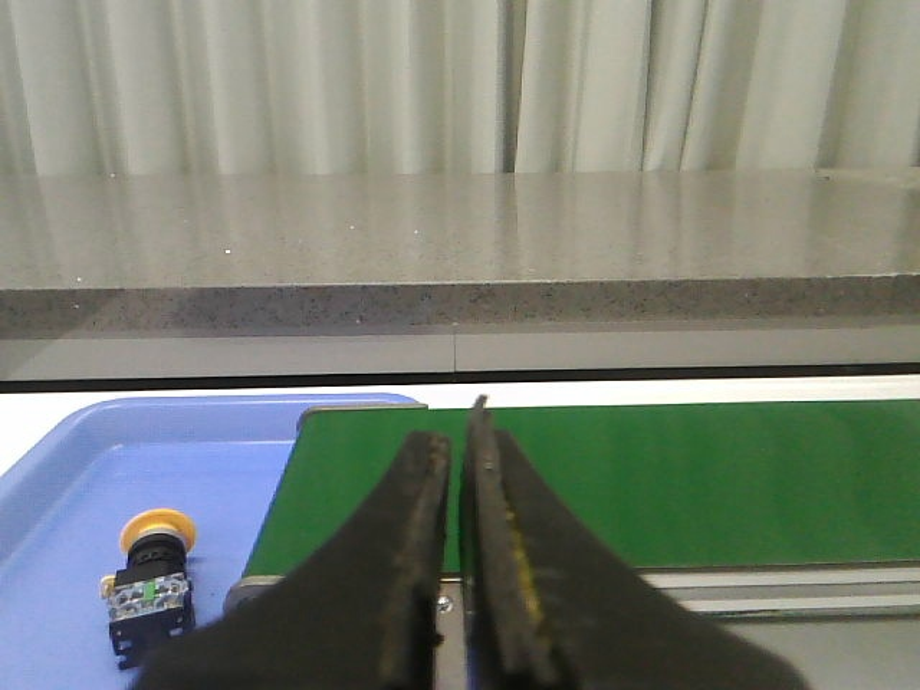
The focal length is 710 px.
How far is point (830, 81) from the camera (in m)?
0.977
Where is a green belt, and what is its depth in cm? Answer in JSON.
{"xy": [690, 476], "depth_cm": 36.7}
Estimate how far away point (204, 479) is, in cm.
48.8
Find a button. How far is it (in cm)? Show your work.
Pixel: (148, 577)
Endpoints: (101, 587), (193, 588)
Apparent size = √((193 - 101)² + (588 - 587)²) = 92 px
True size ≈ 4.6 cm
Depth = focal length × true size / apparent size = 710 × 4.6 / 92 = 35.5 cm
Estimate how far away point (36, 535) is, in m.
0.430
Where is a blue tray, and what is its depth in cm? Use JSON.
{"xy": [86, 476], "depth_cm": 49.2}
